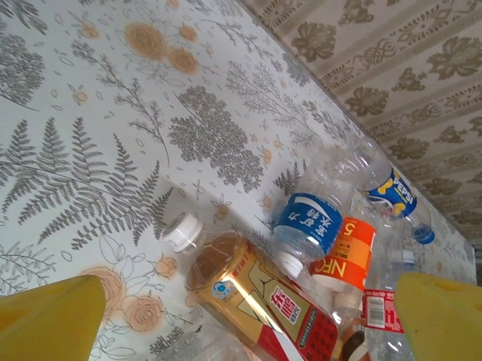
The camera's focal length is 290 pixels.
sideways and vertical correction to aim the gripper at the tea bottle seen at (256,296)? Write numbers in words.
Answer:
right by one centimetre / down by eleven centimetres
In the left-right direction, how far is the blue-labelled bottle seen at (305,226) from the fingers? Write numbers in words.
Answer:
right by six centimetres
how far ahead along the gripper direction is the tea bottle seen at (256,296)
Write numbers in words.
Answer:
ten centimetres
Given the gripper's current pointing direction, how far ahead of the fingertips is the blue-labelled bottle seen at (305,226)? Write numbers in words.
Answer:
eighteen centimetres
